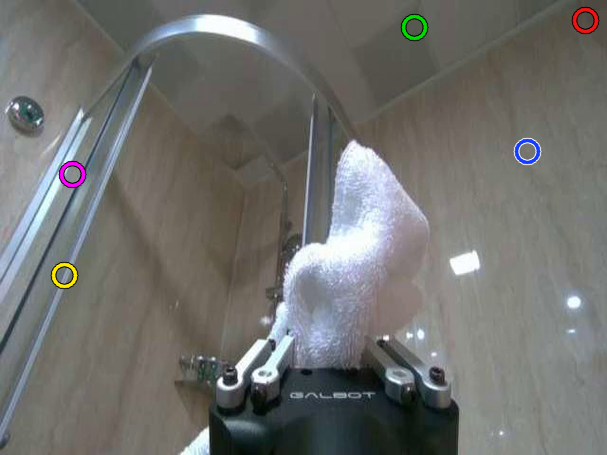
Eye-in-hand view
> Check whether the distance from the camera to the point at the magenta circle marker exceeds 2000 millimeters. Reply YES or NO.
NO.
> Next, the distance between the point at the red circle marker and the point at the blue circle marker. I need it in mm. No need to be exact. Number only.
424
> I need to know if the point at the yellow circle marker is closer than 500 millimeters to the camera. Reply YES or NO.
NO.
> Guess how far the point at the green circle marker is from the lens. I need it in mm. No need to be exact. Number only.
1228
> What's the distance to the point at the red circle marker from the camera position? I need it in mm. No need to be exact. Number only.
1062
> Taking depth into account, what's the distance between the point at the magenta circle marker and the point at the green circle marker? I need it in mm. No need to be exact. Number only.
1357
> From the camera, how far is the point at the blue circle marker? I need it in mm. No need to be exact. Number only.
1010
